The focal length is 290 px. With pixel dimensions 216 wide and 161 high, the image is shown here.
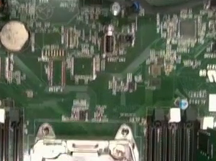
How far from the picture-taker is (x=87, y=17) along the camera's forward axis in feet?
0.686

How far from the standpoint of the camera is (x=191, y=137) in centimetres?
21.4

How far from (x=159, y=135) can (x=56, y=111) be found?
0.248 ft

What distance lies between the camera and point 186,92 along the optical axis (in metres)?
0.220

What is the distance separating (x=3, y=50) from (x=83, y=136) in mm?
85

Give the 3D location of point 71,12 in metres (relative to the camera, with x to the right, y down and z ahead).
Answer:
(-0.027, -0.049, 0.207)

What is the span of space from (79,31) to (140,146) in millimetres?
94

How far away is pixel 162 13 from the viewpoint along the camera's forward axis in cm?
20.8

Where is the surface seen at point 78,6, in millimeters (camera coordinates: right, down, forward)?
(-22, -54, 208)

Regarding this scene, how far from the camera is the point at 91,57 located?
0.688 ft

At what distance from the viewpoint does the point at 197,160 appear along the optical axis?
21.3 cm

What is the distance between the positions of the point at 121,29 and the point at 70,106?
67 millimetres

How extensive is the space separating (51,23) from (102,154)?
0.329 feet

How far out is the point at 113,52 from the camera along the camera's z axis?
210 mm

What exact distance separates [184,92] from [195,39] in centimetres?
4.0

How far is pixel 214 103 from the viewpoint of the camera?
22.3 centimetres

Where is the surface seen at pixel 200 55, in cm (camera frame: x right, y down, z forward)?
(6.6, -1.8, 22.1)

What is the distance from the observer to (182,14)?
21.9 centimetres
